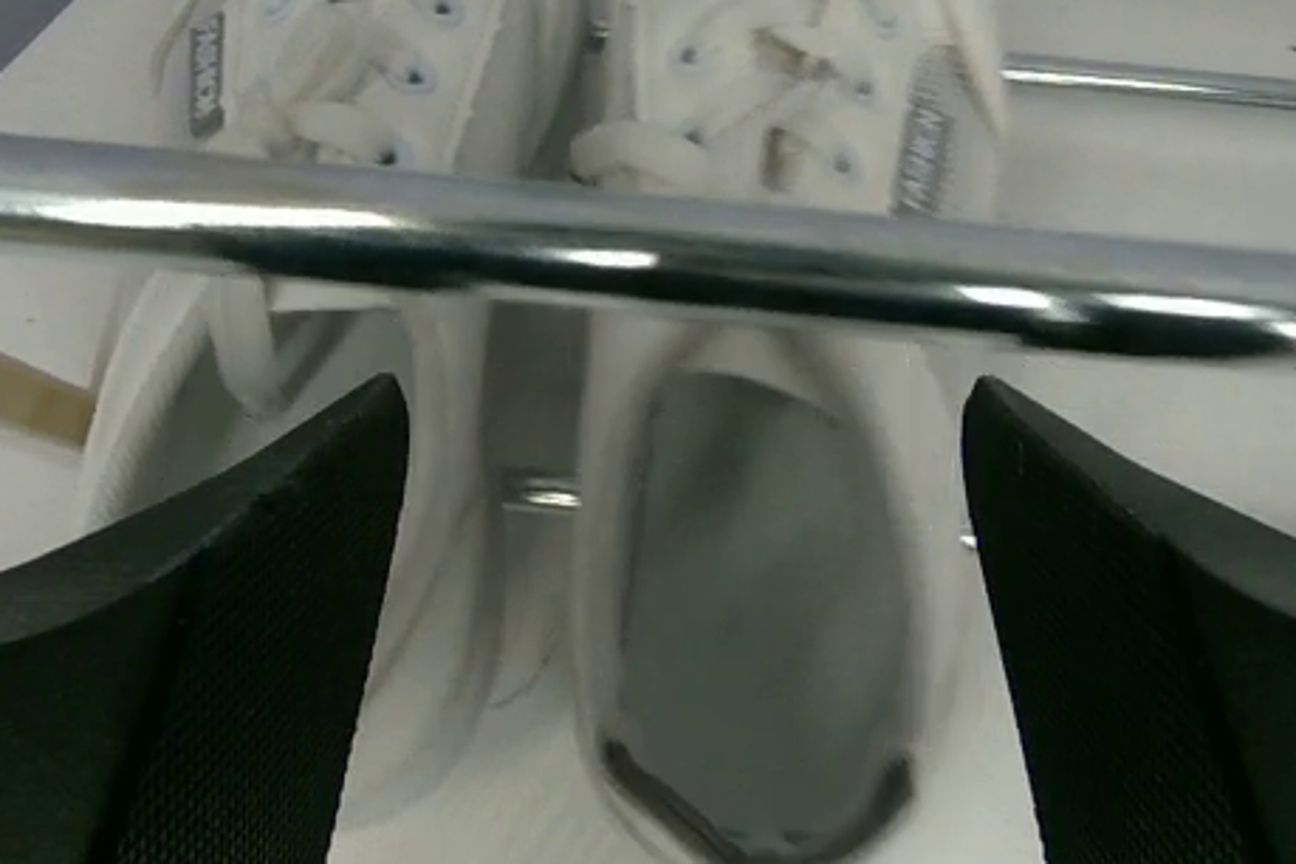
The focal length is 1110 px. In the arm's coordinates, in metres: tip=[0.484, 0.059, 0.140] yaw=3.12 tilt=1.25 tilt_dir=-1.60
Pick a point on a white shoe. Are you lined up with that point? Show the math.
White shoe: pixel (382, 21)
Going straight down, the gripper lands at: (682, 548)
Gap right in the image ≈ -0.059 m
Gap up in the image ≈ 0.090 m
Image right, in the arm's axes = (cos(yaw), sin(yaw)) = (cos(3.12), sin(3.12)) = (-1.000, 0.022)
Image up, in the arm's axes = (-sin(yaw), cos(yaw)) = (-0.022, -1.000)
Move = gap right × image right + gap up × image up = -0.059 × (-1.000, 0.022) + 0.090 × (-0.022, -1.000) = (0.057, -0.091) m
New position = tip + move = (0.484, 0.059) + (0.057, -0.091) = (0.541, -0.032) m
Distance to move = √(0.057² + (-0.091)²) = 0.107 m
Lined up (within 0.02 m)? 0.107 ≥ 0.02, so no
